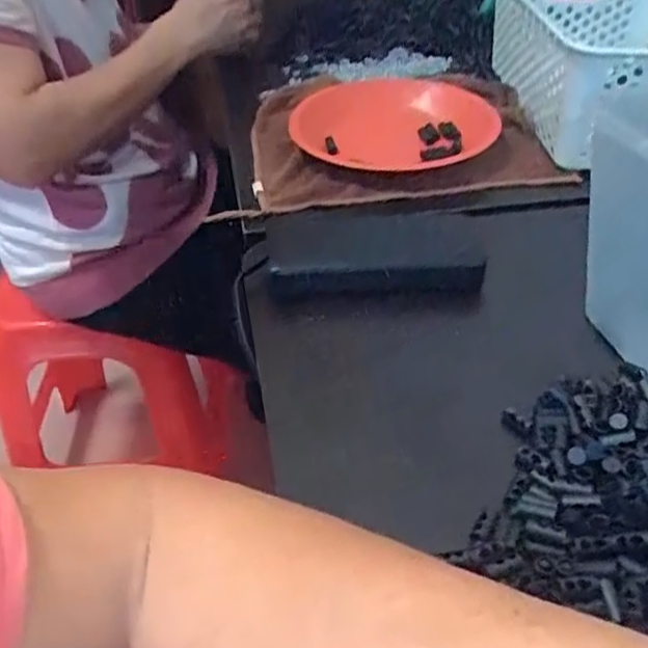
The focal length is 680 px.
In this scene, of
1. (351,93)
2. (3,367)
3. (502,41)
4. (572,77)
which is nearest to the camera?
(572,77)

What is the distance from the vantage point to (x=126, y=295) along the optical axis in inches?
35.06

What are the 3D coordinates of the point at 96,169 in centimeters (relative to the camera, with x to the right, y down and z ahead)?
(-26.9, -18.2, 79.8)

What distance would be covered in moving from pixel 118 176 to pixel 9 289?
227mm

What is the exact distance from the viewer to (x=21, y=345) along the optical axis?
96.3 centimetres

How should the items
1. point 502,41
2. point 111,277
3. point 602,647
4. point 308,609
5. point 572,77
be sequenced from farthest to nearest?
point 111,277 → point 502,41 → point 572,77 → point 308,609 → point 602,647

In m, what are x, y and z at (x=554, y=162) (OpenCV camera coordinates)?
(0.219, -0.154, 0.644)

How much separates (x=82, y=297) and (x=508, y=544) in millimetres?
725

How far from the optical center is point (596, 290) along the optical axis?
0.468 metres

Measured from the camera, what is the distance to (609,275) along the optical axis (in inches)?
18.10

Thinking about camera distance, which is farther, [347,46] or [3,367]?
[3,367]

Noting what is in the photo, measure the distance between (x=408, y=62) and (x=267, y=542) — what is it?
748 millimetres

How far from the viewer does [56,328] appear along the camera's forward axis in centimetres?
92.8

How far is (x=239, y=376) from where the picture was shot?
101.1 centimetres

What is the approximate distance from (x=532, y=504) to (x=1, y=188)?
68.6 centimetres

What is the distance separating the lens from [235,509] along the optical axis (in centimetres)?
27.6

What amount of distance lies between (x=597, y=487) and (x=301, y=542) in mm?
157

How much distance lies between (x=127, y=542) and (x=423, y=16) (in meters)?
0.852

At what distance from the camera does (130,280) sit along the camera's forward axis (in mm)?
895

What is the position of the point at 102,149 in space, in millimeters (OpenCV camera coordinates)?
(-249, -196, 758)

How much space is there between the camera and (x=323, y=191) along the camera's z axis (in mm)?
595

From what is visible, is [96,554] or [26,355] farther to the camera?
[26,355]

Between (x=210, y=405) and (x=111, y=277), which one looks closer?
(x=111, y=277)
